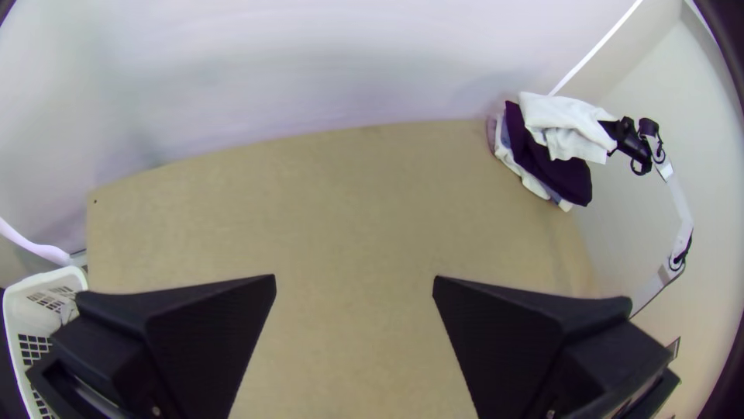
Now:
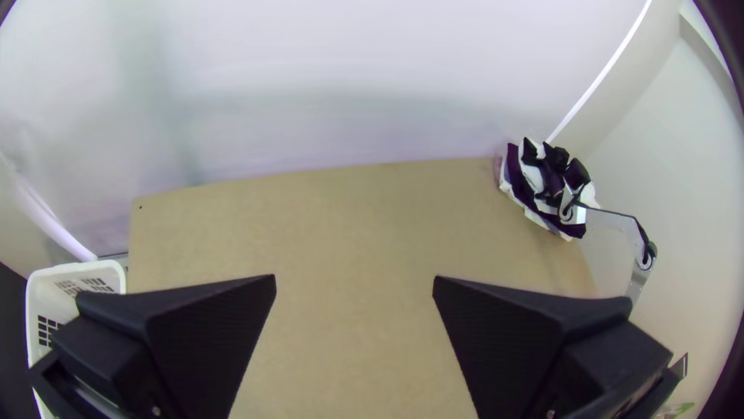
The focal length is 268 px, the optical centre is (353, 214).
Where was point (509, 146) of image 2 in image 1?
[507, 104]
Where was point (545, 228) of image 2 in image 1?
[544, 197]
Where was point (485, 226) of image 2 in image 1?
[482, 198]
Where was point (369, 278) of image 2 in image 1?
[354, 265]
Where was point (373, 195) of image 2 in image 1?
[356, 165]
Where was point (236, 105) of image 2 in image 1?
[190, 71]
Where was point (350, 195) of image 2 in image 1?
[328, 166]
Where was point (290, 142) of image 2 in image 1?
[256, 107]
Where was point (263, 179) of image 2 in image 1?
[227, 154]
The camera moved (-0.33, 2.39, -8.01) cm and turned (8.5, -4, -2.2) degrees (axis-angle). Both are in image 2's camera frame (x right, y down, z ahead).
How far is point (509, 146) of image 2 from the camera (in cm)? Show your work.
Match in image 1: (507, 104)
Lens distortion: too large to triangulate
Depth by eye ≈ 66.8 cm
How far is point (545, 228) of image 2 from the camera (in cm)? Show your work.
Match in image 1: (544, 197)
Lens distortion: too large to triangulate
Depth by eye ≈ 65.9 cm
